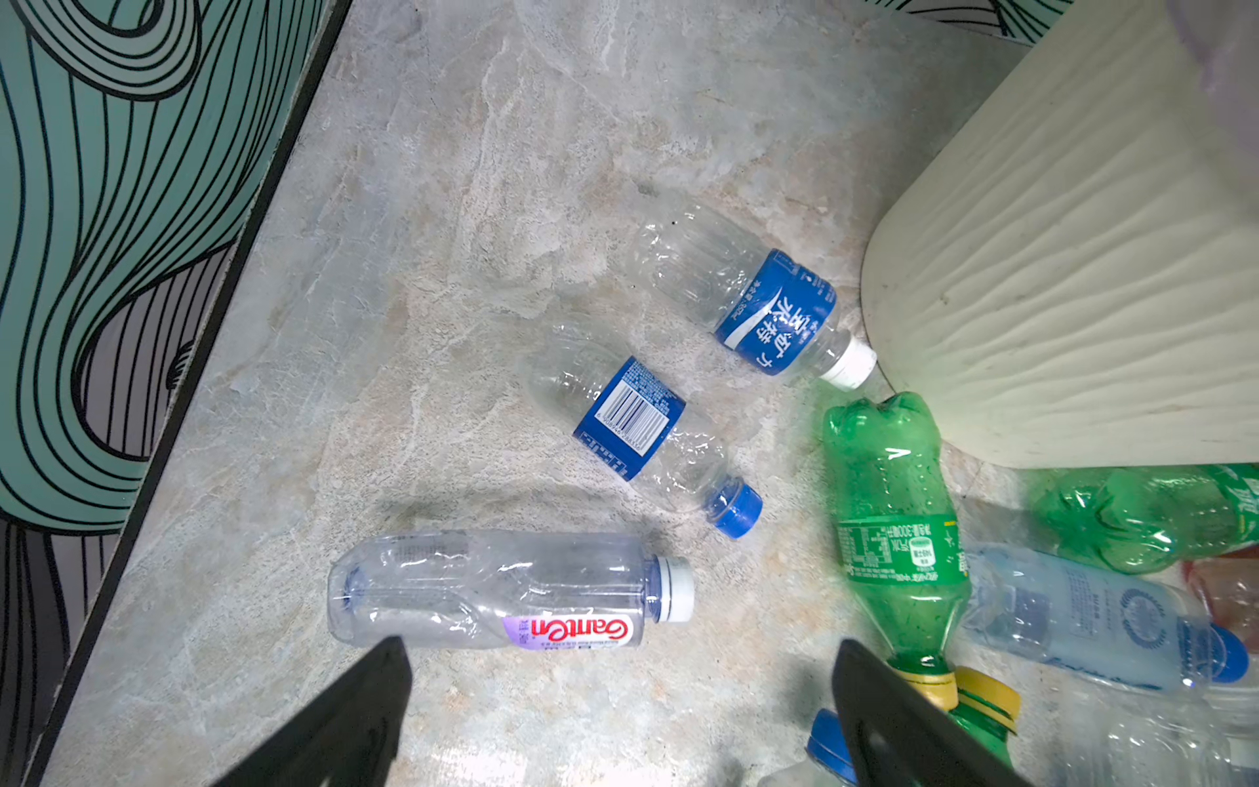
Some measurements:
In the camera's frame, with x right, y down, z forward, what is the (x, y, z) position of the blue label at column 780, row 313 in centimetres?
[9.2, -4.9, 25.4]
